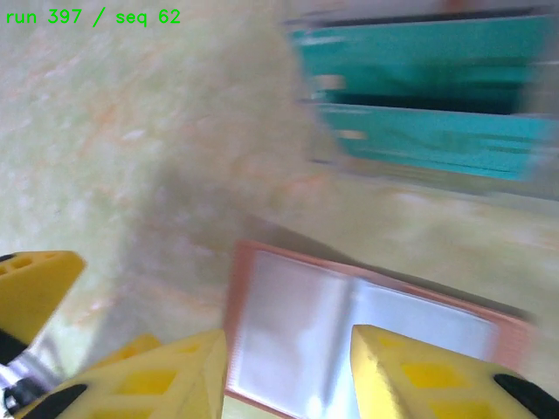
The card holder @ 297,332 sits 0.130 m from the gripper's fingertips.
